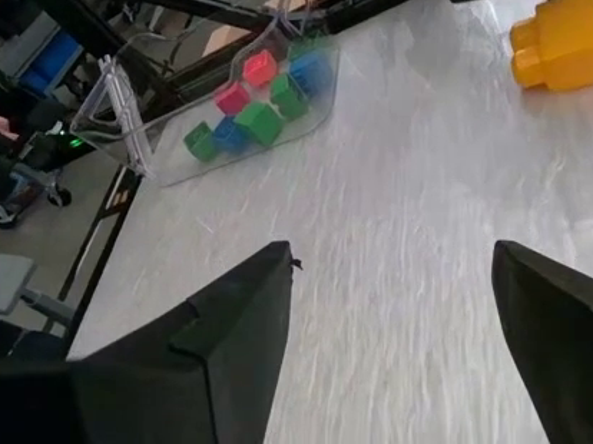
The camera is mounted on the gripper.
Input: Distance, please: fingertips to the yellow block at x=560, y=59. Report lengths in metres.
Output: 0.255 m, roughly.
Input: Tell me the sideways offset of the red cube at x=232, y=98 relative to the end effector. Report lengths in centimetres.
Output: 11.1 cm to the left.
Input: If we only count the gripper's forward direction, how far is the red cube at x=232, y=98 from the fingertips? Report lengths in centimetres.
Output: About 32.6 cm.
